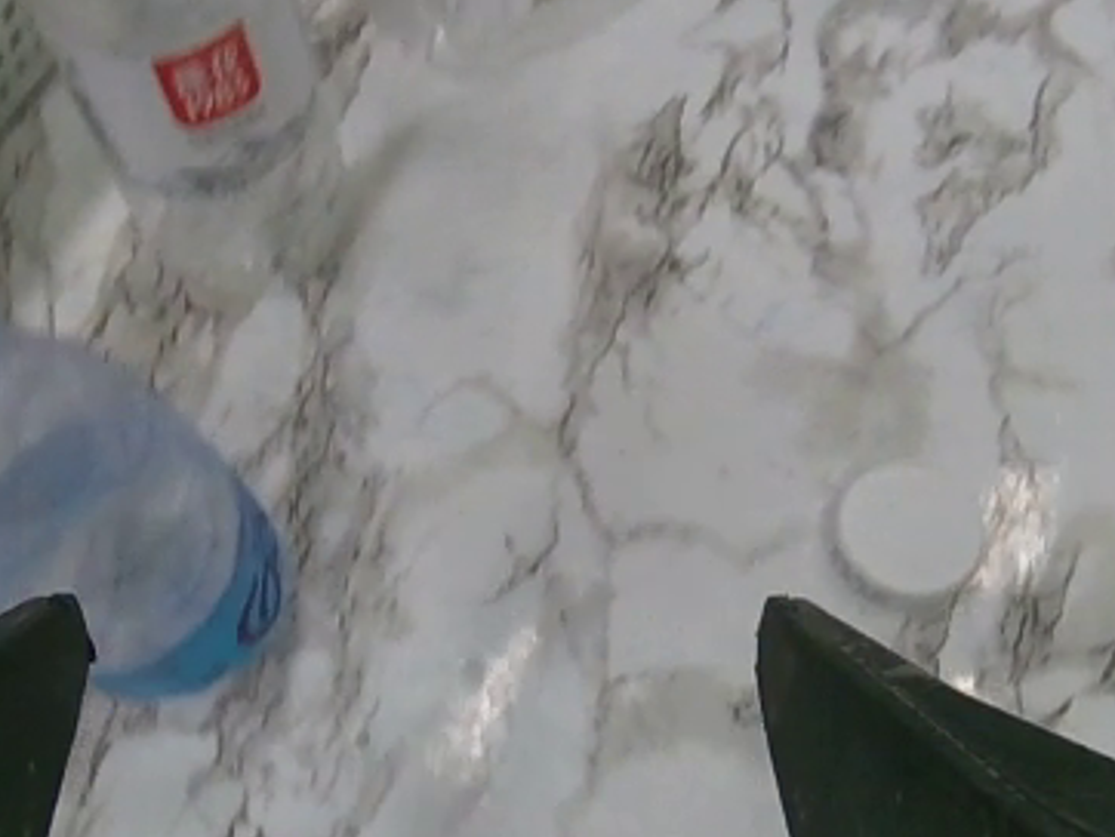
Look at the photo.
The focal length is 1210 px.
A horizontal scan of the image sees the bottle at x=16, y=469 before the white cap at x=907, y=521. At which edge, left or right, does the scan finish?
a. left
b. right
b
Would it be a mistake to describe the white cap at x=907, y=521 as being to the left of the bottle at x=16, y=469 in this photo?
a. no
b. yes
b
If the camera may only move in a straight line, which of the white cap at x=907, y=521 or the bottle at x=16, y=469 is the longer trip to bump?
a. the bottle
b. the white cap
b
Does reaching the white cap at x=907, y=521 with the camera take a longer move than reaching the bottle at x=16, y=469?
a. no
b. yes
b
